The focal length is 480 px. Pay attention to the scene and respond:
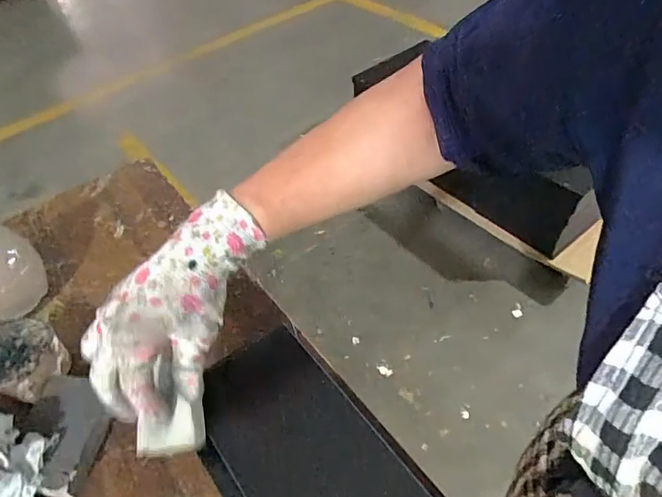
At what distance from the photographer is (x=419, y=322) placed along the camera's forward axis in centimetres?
146.5

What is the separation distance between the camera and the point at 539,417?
1.21 metres

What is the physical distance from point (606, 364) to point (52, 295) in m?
0.58

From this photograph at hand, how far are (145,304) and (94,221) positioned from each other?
413 millimetres

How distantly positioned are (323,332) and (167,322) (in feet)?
3.65

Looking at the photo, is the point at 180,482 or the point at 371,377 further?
the point at 371,377

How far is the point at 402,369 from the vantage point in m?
1.34

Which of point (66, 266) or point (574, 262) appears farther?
point (574, 262)

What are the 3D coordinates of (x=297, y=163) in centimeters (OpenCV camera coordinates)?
(-2.3, -6.0, 34.0)

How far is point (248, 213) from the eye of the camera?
0.32m

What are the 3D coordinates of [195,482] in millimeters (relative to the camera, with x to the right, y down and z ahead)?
(-116, 199, 411)

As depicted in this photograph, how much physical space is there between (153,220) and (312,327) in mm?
824

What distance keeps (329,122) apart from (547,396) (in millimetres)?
1141

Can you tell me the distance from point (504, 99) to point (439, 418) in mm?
1073

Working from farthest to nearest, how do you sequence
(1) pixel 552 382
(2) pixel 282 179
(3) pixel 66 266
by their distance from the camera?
1. (1) pixel 552 382
2. (3) pixel 66 266
3. (2) pixel 282 179

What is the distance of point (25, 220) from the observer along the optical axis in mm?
650

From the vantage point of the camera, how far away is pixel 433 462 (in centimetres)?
117.1

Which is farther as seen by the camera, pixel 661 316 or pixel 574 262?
pixel 574 262

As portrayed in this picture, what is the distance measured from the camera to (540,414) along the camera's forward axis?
4.005ft

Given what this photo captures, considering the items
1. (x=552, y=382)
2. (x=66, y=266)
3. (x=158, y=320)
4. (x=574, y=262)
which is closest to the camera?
(x=158, y=320)

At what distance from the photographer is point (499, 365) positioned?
1338mm

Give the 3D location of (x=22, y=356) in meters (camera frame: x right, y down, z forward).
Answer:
(-0.293, 0.102, 0.452)

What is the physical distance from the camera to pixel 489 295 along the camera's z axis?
149.4 centimetres
